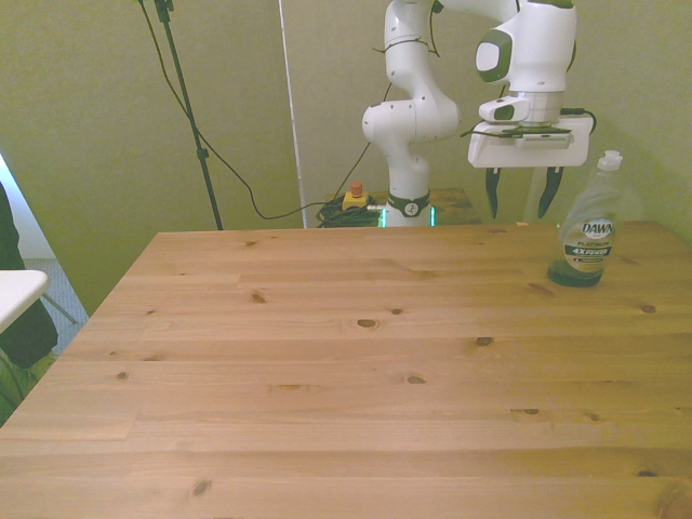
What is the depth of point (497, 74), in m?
0.708
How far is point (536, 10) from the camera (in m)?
0.627
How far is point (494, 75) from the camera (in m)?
0.716
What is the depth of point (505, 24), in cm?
69.4
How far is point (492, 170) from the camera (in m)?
0.748
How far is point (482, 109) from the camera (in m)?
0.712
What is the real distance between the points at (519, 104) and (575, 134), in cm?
12.0
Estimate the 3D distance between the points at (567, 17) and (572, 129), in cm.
17.0
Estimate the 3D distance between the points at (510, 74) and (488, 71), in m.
0.042
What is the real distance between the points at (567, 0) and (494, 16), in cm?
24.5
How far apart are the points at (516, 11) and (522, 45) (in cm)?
20.5
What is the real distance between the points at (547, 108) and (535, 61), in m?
0.074
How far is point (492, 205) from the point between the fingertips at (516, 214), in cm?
5.4
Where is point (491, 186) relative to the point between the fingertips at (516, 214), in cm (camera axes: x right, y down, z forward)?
-5.8, -4.7, -3.1
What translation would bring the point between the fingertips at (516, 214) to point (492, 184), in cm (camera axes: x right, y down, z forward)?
-5.6, -5.1, -3.3
